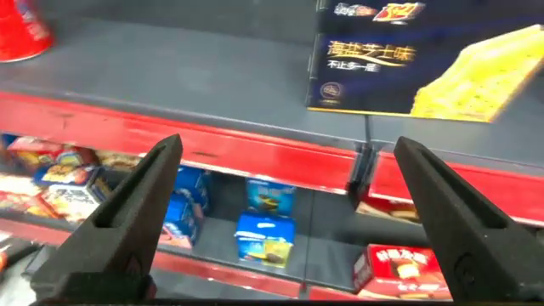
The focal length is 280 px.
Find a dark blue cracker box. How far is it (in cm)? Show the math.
Position in the image: (265, 232)
Opposite edges: (235, 235), (293, 243)
Apparent span = √((293 − 235)² + (243 − 235)²) = 59 px
Real span ≈ 9.9 cm
Depth = focal length × real span ÷ apparent span = 280 × 9.9 ÷ 59 = 47.0 cm
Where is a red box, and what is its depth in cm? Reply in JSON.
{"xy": [397, 273], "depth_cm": 44.9}
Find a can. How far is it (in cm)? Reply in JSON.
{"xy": [25, 36], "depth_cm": 27.5}
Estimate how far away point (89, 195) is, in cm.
48.7
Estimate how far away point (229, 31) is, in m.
0.33
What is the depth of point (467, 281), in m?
0.08
